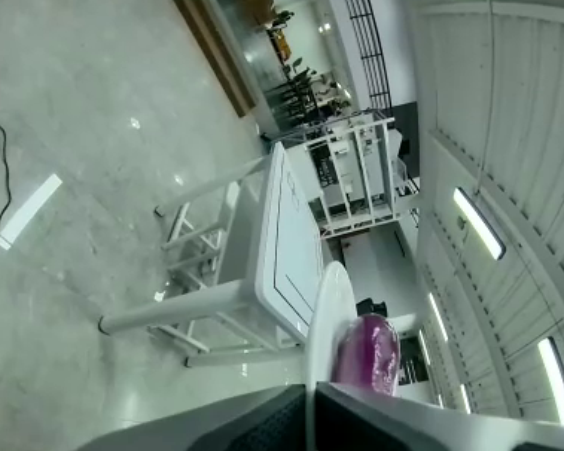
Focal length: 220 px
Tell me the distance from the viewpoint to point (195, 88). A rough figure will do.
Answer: It's about 7 feet away.
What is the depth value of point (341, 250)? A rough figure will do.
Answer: It's roughly 15 feet from the lens.
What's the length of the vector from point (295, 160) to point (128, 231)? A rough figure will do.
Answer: Roughly 3 feet.
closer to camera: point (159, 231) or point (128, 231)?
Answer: Point (128, 231) is in front.
